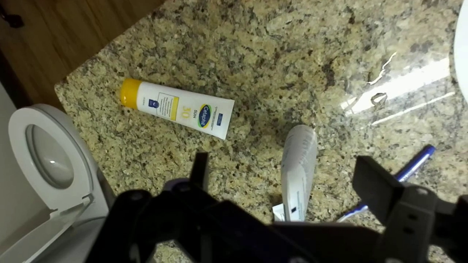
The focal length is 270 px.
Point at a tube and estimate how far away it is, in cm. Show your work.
Pixel: (200, 111)
Edges: (120, 93), (229, 120)
Apparent size = sqrt((229 - 120)**2 + (120 - 93)**2) = 112 px
Actual size ~ 16.1 cm
Depth = focal length * actual size / apparent size = 270 * 16.1 / 112 = 38.8 cm
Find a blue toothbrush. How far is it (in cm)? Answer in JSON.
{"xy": [407, 172], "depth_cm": 32.8}
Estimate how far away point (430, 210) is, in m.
0.10
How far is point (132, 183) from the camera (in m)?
0.47
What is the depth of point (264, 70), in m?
0.35
